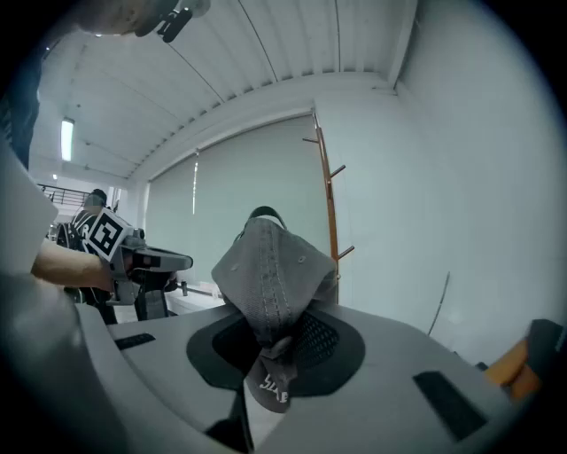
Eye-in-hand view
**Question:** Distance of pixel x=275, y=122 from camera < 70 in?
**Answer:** Yes

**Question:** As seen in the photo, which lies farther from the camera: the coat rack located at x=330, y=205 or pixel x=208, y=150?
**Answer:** Pixel x=208, y=150

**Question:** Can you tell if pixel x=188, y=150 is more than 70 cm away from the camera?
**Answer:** Yes

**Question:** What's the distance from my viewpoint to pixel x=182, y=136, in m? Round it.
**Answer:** 1.43 m

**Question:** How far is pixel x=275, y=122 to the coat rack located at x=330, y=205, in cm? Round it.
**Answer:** 132 cm

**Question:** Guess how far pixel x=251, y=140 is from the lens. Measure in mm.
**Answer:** 1354 mm

